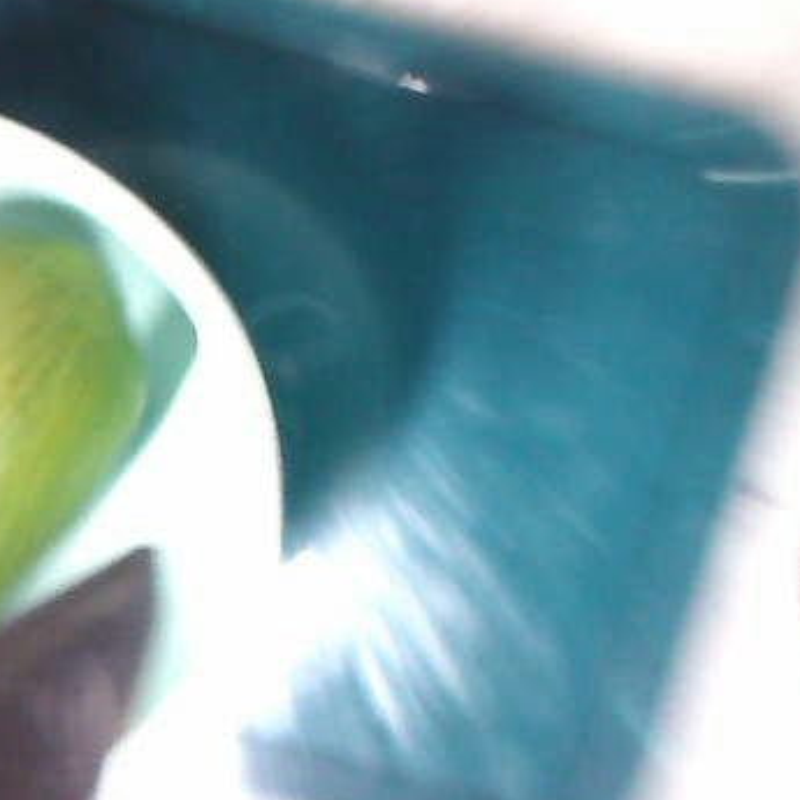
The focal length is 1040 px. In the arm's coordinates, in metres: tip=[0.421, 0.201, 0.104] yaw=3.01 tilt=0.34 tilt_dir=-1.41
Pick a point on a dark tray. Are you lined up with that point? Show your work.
Dark tray: pixel (502, 267)
Going straight down, the gripper lands at: (526, 458)
Offset right in the picture ≈ -0.005 m
Offset up in the picture ≈ 0.037 m
Picture right, in the arm's axes = (cos(yaw), sin(yaw)) = (cos(3.01), sin(3.01)) = (-0.991, 0.131)
Picture up, in the arm's axes = (-sin(yaw), cos(yaw)) = (-0.131, -0.991)
Move = offset right × picture right + offset up × picture up = -0.005 × (-0.991, 0.131) + 0.037 × (-0.131, -0.991) = (0.000, -0.037) m
Target = tip + move = (0.421, 0.201) + (0.000, -0.037) = (0.421, 0.164) m
Length of the move = √(0.000² + (-0.037)²) = 0.037 m
Lined up (within 0.02 m)? 0.037 ≥ 0.02, so no
